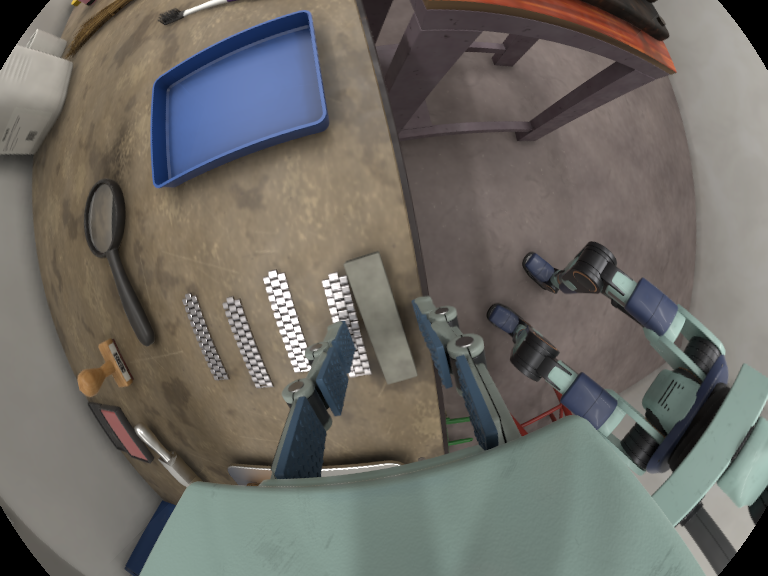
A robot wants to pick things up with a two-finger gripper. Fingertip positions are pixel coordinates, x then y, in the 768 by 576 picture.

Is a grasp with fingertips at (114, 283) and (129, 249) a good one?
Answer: Yes

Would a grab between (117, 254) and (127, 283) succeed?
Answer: No

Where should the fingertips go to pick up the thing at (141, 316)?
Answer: [[112, 279], [136, 262]]

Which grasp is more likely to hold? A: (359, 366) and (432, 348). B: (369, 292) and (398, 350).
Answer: A

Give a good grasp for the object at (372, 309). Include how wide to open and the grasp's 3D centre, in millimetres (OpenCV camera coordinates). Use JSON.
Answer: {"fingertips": [[353, 328], [414, 310]], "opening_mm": 47, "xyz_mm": [0, 24, 196]}

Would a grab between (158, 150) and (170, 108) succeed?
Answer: No

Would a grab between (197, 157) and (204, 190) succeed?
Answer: Yes

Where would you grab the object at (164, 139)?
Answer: [[213, 144], [231, 185]]

